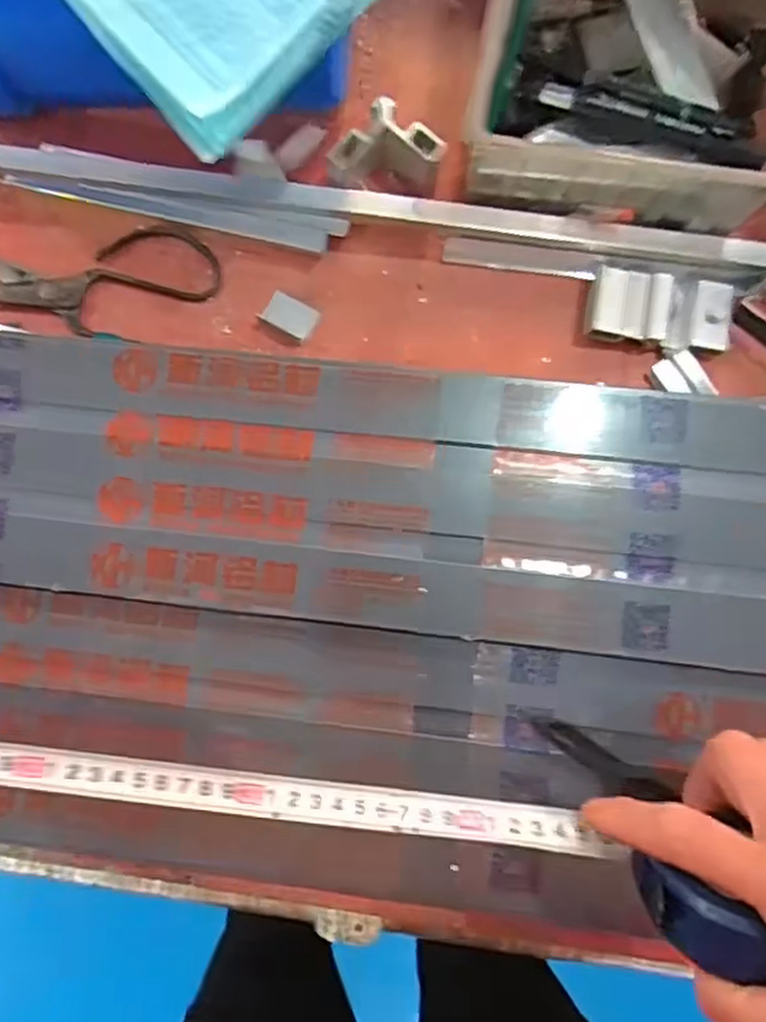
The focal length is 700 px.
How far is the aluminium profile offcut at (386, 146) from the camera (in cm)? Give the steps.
Opposite edges: (328, 152), (446, 151)
Physical span ≈ 7.5 cm
Span in the image = √((446 − 328)² + (152 − 151)²) = 118 px
Distance = focal length × physical span ÷ span in the image = 700 × 7.5 ÷ 118 = 44.5 cm
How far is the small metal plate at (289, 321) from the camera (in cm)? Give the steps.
Opposite edges: (267, 302), (314, 331)
Physical span ≈ 3.7 cm
Span in the image = √((314 − 267)² + (331 − 302)²) = 55 px
Distance = focal length × physical span ÷ span in the image = 700 × 3.7 ÷ 55 = 47.1 cm
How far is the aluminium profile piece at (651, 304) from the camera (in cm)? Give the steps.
Opposite edges: (587, 300), (731, 319)
Physical span ≈ 9.1 cm
Span in the image = √((731 − 587)² + (319 − 300)²) = 145 px
Distance = focal length × physical span ÷ span in the image = 700 × 9.1 ÷ 145 = 43.9 cm
